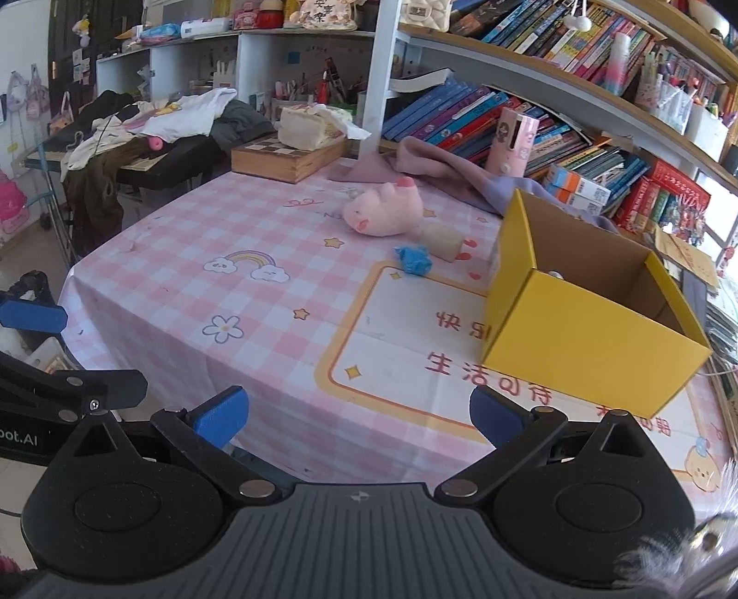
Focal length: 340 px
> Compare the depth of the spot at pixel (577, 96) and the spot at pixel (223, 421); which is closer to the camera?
spot at pixel (223, 421)
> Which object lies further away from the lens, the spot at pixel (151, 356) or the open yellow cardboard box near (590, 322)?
spot at pixel (151, 356)
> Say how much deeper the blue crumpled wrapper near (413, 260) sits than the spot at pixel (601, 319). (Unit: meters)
0.174
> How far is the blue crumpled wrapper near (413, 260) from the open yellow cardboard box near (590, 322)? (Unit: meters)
0.224
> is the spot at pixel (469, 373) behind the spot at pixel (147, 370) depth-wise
No
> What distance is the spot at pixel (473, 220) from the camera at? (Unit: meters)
0.577
